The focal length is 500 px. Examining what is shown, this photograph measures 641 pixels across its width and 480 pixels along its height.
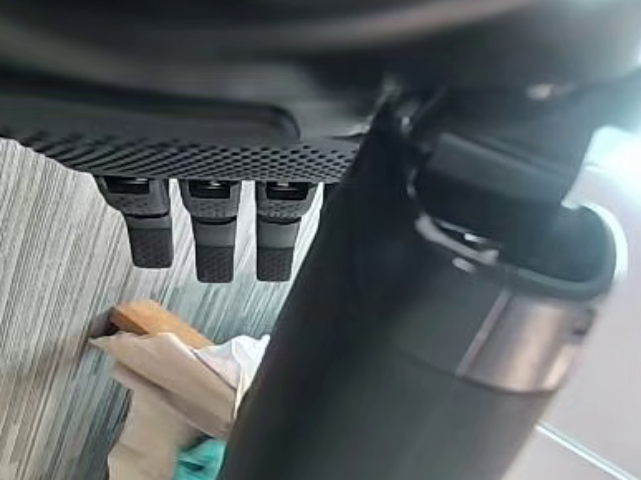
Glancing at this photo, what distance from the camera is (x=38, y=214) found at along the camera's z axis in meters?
0.892

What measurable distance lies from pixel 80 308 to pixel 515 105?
48.25 inches

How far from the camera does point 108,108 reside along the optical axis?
2.40 inches

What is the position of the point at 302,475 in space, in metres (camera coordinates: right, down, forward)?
(-0.002, 0.032, 0.065)

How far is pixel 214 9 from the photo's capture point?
0.051 meters

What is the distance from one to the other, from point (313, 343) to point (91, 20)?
1.75 inches

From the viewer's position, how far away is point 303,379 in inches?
2.56

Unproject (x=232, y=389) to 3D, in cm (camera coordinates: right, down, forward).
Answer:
(-18.9, 32.4, 105.1)

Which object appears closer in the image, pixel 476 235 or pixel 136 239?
pixel 476 235

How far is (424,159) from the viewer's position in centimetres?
5.7

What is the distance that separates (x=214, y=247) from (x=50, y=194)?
0.847 m

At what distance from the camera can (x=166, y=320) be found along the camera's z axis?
1102mm

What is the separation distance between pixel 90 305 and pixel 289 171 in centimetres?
118.9

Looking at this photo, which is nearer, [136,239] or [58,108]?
[58,108]

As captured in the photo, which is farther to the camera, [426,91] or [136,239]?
[136,239]

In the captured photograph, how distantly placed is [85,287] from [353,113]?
1180mm

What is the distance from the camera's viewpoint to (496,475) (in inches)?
2.61

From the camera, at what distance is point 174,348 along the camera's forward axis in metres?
1.088

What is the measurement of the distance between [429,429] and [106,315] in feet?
4.267

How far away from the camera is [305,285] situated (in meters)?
0.067

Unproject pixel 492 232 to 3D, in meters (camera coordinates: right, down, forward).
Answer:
(0.018, -0.001, 0.057)
